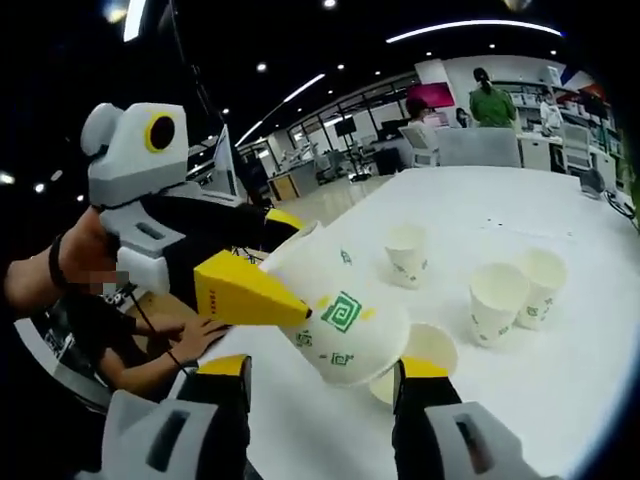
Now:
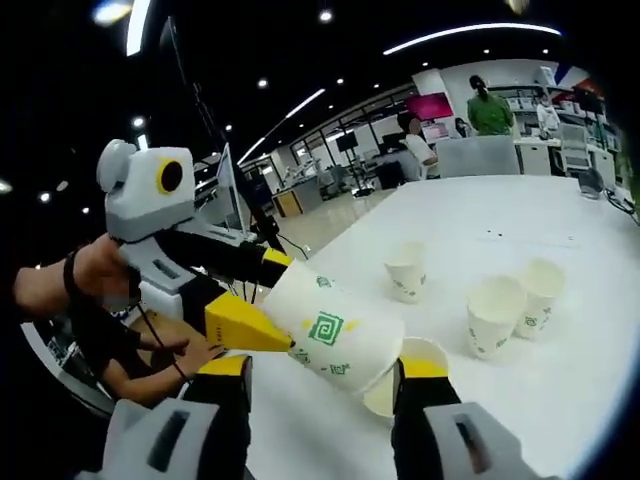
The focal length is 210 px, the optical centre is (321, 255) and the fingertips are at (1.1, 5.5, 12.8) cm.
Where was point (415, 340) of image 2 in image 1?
[420, 325]
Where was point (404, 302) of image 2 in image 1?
[404, 287]
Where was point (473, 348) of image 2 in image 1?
[475, 335]
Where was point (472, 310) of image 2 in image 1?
[476, 296]
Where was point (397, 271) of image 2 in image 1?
[398, 255]
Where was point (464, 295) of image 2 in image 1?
[466, 282]
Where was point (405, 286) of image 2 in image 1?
[406, 270]
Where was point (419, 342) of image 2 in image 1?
[424, 327]
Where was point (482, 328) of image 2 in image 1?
[484, 315]
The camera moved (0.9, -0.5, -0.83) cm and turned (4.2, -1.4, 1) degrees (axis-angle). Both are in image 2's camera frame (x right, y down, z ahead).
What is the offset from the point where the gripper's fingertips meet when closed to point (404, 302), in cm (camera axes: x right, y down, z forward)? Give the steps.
Same point in image 1: (404, 287)
Lens distortion: small
Without the rotation = (404, 287) rotated by (-4.2, 1.4, -1) degrees = (412, 302)
Disparity in x = 412 - 404 = 8 px, too small to triangulate
Estimated depth ≈ 33.2 cm
Right of the camera ≈ 14.1 cm
Down from the camera ≈ 8.1 cm
Offset = (right, down, depth) - fingertips = (14.1, 8.1, 33.2) - (1.1, 5.5, 12.8) = (13.0, 2.6, 20.4) cm
Is that point where the fingertips would close? no
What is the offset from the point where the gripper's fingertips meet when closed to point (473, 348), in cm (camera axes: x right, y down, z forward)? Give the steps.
Same point in image 1: (475, 335)
Lens distortion: large, but it mostly cancels out here
Without the rotation = (475, 335) rotated by (-4.2, 1.4, -1) degrees = (490, 352)
Disparity in x = 490 - 473 = 17 px
Pixels from centre = 490 - 321 = 169 px
Depth = (focal length * move right - pixels from centre * move ahead) / disparity = (210 * 0.9 - 169 * (-0.83)) / 17 = (189 - (-140.27)) / 17 = 329.27 / 17 = 19.4 cm
Right of the camera ≈ 19.2 cm
Down from the camera ≈ 11.8 cm
Offset = (right, down, depth) - fingertips = (19.2, 11.8, 19.4) - (1.1, 5.5, 12.8) = (18.1, 6.3, 6.6) cm
Is that point where the fingertips would close? no
